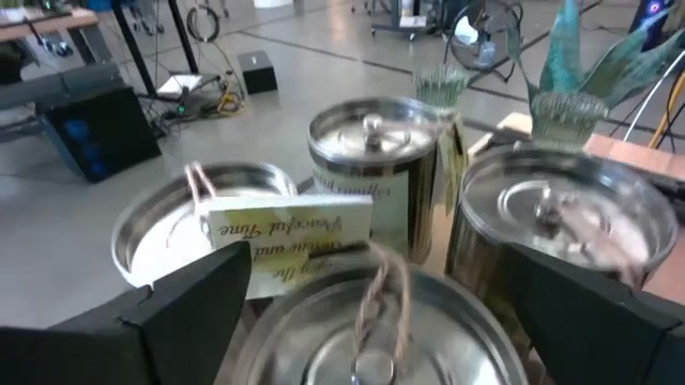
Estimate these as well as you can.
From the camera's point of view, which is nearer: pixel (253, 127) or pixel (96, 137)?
pixel (96, 137)
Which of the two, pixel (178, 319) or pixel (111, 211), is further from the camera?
pixel (111, 211)
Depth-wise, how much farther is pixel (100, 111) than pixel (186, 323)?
1.93 metres
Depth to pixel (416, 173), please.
0.18 metres
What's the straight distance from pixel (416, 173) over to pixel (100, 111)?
2.39 metres
